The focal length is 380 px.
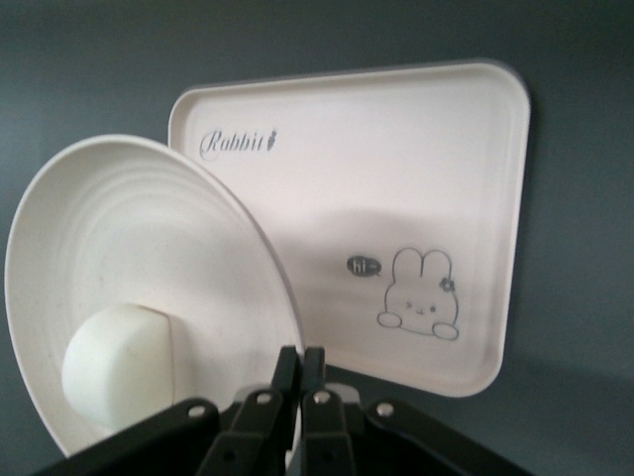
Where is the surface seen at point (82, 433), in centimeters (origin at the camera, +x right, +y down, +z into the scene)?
(-12.5, 10.3, 20.1)

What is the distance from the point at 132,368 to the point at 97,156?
9.4 cm

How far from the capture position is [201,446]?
10.7cm

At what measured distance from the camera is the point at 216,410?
113mm

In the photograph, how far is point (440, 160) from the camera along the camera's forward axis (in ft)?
0.85

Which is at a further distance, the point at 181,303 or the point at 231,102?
the point at 231,102

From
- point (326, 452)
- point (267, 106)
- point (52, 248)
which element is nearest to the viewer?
point (326, 452)

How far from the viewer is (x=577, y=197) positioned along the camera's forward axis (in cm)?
23.0

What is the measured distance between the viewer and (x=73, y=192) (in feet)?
0.58

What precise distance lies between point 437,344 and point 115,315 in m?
0.20

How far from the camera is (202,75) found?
0.35 meters

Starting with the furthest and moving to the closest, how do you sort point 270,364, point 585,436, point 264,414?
point 585,436, point 270,364, point 264,414

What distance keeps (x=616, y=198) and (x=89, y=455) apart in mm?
273

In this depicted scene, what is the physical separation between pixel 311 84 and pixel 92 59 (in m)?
0.29

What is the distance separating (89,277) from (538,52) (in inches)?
11.36

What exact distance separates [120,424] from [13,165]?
0.51 m

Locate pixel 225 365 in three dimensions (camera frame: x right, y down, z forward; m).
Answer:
(-0.045, 0.060, 0.181)

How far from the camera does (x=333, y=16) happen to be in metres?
0.29

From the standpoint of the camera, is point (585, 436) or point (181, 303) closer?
point (181, 303)

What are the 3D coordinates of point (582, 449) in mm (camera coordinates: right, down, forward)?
(165, 131, 238)

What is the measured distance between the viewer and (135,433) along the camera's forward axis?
0.10 m

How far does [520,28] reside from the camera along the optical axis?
23.6 centimetres

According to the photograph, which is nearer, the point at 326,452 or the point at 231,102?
the point at 326,452
